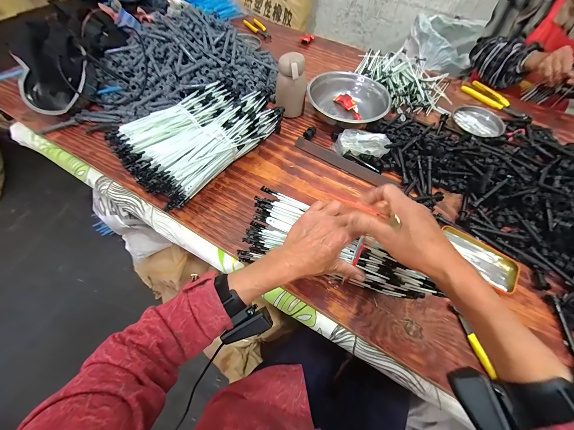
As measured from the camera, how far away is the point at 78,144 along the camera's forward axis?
62.9cm

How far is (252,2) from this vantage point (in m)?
1.88

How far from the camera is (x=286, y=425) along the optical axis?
41.5cm

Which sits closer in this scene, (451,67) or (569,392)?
(569,392)

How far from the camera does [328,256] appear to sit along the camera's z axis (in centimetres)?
34.5

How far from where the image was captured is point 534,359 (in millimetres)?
205

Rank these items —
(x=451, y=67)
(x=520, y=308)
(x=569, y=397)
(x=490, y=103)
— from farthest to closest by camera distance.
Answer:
(x=451, y=67) > (x=490, y=103) > (x=520, y=308) > (x=569, y=397)

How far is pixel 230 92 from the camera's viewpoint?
631mm

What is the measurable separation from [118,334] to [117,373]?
0.05 meters

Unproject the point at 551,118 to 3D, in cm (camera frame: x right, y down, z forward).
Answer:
(82.5, -30.2, 77.1)

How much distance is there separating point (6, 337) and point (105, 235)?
0.63 meters

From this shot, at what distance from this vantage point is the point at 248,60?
792 millimetres

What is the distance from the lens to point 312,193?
0.56 metres

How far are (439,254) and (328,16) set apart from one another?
213.0 cm

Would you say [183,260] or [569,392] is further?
[183,260]

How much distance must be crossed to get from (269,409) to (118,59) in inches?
40.32

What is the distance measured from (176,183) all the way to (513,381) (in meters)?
0.51

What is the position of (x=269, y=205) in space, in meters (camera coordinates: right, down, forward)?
(-0.029, -0.015, 0.403)

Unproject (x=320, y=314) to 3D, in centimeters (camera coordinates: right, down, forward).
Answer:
(5.9, 17.7, 43.7)

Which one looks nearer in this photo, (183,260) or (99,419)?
(99,419)

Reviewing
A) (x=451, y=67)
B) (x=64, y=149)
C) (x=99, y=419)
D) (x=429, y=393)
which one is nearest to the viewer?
(x=99, y=419)

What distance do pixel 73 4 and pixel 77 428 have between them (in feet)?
4.33

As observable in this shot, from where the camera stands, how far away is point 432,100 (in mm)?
757
